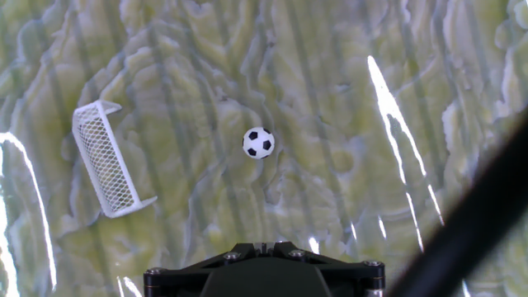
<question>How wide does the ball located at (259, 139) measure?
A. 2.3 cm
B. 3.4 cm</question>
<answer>B.</answer>
